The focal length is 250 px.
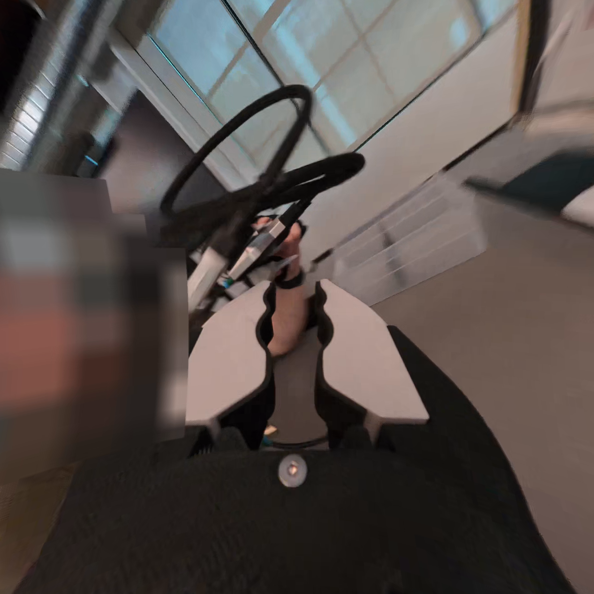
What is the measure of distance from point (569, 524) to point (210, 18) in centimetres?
356.2

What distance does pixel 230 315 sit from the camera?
100mm

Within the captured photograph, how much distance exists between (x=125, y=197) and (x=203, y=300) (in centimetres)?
175.4

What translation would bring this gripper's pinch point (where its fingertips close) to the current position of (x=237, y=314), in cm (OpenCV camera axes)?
(-2.3, 1.4, -4.4)

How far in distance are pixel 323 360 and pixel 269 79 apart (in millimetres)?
3223

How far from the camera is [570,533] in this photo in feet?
0.573

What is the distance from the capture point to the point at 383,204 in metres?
2.853

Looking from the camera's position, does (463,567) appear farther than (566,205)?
No

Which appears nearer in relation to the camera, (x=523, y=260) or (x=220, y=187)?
(x=523, y=260)

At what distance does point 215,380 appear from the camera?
74 mm

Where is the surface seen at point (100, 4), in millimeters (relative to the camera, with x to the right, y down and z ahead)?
(-1382, -2054, 1752)

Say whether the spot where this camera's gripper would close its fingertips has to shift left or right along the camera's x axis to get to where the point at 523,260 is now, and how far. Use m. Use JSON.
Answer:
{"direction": "right", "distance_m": 0.324}

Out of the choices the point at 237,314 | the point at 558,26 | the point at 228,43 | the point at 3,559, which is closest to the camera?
the point at 237,314

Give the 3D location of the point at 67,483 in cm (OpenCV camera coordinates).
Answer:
(-26.2, 21.2, 28.4)

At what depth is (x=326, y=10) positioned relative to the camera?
2174 millimetres

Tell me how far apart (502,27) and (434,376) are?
344.2 centimetres

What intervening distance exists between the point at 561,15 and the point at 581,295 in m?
0.293

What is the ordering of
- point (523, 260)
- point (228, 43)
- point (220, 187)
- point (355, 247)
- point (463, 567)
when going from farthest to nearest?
point (228, 43) → point (220, 187) → point (355, 247) → point (523, 260) → point (463, 567)

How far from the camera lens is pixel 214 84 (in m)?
2.518

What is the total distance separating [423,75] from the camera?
91.14 inches

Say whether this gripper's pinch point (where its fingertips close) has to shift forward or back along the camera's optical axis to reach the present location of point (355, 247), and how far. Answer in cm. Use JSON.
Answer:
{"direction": "forward", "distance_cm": 50.9}

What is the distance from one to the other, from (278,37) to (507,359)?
3205mm

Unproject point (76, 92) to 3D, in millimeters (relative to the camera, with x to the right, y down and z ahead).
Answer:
(-1879, -1749, 2127)

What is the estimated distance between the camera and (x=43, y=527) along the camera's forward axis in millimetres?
253

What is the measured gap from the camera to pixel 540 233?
0.367 metres

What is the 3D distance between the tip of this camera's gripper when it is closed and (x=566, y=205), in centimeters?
47.4
